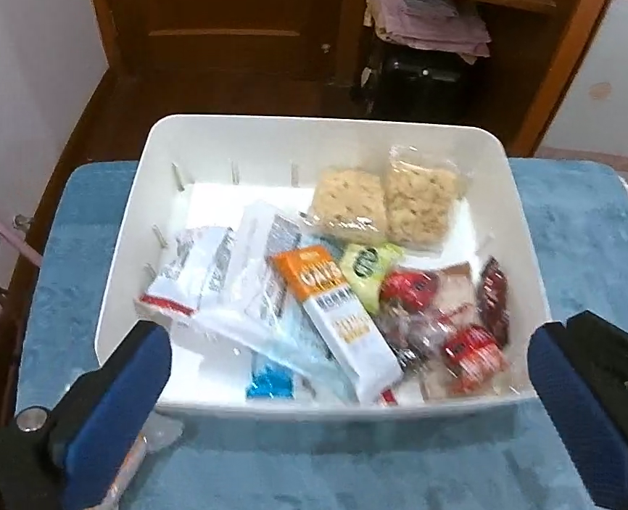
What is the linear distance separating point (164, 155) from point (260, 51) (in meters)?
1.219

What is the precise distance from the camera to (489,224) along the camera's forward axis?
1.282ft

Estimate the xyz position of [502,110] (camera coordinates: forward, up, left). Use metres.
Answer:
(0.935, 0.330, -0.438)

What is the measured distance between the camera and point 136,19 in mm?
1314

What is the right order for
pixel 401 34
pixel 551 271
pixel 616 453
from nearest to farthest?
pixel 616 453, pixel 551 271, pixel 401 34

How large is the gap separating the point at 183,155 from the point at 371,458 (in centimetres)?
31.7

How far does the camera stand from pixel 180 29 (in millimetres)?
1359

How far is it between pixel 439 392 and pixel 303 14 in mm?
1334

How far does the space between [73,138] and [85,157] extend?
0.075 m

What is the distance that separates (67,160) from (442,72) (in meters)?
1.149

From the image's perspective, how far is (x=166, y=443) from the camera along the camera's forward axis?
11.97 inches

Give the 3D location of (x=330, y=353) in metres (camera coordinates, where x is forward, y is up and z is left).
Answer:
(0.320, -0.072, -0.011)

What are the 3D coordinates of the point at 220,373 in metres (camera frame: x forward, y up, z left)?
(0.351, -0.097, 0.076)

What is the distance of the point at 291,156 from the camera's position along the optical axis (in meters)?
0.415

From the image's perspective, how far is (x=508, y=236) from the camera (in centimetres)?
35.2

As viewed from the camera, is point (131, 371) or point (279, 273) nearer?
point (131, 371)

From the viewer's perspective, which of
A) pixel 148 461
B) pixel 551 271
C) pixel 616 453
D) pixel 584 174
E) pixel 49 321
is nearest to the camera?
pixel 616 453

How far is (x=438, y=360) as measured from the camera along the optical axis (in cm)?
34.4

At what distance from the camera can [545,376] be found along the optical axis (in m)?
0.098

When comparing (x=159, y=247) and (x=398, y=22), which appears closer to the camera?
(x=159, y=247)

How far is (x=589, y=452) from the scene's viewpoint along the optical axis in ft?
0.245

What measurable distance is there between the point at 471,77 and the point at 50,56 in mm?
1211
